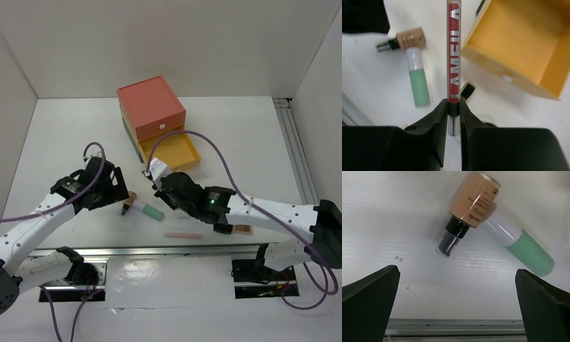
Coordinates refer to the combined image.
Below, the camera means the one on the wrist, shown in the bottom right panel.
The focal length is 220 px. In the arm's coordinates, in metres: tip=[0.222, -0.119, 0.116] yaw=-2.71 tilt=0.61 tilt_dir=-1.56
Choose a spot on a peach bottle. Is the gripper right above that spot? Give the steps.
Peach bottle: pixel (473, 201)
Spot straight below the gripper: (433, 231)
Error right in the image: about 0.036 m
Error up in the image: about 0.037 m
Image right, in the arm's axes = (cos(yaw), sin(yaw)) = (cos(-2.71), sin(-2.71)) = (-0.908, -0.418)
Image up, in the arm's axes = (-sin(yaw), cos(yaw)) = (0.418, -0.908)
Move = error right * image right + error up * image up = 0.036 * (-0.908, -0.418) + 0.037 * (0.418, -0.908) = (-0.017, -0.049) m
Goal = tip + move = (0.222, -0.119) + (-0.017, -0.049) = (0.205, -0.168) m
Length of the move = sqrt((-0.017)^2 + (-0.049)^2) = 0.052 m
Lined up (within 0.02 m)? 0.052 >= 0.02, so no
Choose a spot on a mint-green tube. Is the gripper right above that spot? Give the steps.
Mint-green tube: pixel (523, 248)
Spot straight below the gripper: (433, 231)
Error right in the image: about 0.101 m
Error up in the image: about -0.021 m
Image right, in the arm's axes = (cos(yaw), sin(yaw)) = (cos(-2.71), sin(-2.71)) = (-0.908, -0.418)
Image up, in the arm's axes = (-sin(yaw), cos(yaw)) = (0.418, -0.908)
Move = error right * image right + error up * image up = 0.101 * (-0.908, -0.418) + (-0.021) * (0.418, -0.908) = (-0.100, -0.023) m
Goal = tip + move = (0.222, -0.119) + (-0.100, -0.023) = (0.122, -0.142) m
Length of the move = sqrt((-0.100)^2 + (-0.023)^2) = 0.103 m
Lined up (within 0.02 m)? 0.103 >= 0.02, so no
